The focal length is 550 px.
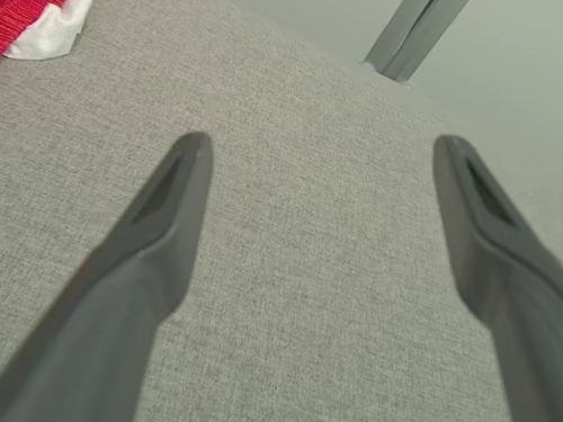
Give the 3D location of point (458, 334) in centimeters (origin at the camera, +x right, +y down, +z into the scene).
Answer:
(8.9, 6.1, 28.5)

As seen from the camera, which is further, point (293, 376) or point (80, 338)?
point (293, 376)

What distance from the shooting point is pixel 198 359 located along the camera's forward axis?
220 mm

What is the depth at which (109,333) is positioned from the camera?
0.234 feet

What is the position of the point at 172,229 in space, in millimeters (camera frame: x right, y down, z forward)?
(-16, 2, 83)

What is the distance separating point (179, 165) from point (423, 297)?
22.1cm

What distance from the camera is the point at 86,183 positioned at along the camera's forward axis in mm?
244

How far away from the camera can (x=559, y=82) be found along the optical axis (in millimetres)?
761

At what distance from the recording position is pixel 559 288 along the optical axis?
0.073 metres

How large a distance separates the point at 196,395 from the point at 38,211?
0.311 ft

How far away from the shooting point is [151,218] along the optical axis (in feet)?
0.275

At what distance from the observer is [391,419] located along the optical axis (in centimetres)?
24.0

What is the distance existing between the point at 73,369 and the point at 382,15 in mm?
733

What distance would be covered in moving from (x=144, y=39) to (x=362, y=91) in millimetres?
171

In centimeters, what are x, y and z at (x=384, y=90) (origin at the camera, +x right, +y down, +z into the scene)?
(8.4, -9.7, 43.4)

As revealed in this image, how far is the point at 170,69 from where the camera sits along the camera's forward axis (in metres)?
0.320

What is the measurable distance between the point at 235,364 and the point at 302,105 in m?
0.188

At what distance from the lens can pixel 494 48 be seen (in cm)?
73.7

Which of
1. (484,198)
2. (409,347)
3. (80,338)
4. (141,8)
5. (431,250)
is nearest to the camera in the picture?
(80,338)

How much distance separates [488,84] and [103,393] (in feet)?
2.641

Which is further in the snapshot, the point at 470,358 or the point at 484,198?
the point at 470,358

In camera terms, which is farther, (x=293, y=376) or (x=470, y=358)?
(x=470, y=358)

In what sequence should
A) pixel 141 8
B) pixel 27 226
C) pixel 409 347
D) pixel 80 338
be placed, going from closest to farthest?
pixel 80 338 → pixel 27 226 → pixel 409 347 → pixel 141 8
